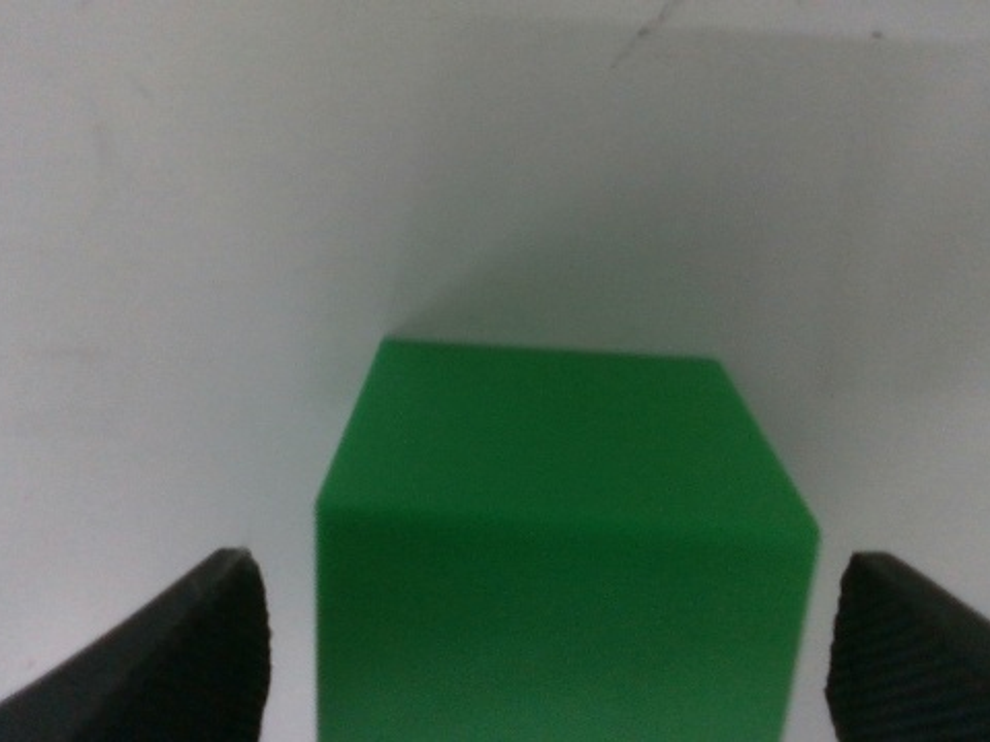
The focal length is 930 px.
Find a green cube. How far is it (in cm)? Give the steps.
Position in the image: (570, 536)
Edges: (318, 541), (815, 541)
Apparent size = 815 - 318 = 497 px
True size ≈ 5.1 cm
Distance from the camera = focal length × true size / apparent size = 930 × 5.1 / 497 = 9.5 cm
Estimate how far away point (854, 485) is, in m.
0.14
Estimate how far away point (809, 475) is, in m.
0.14
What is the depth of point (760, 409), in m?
0.14
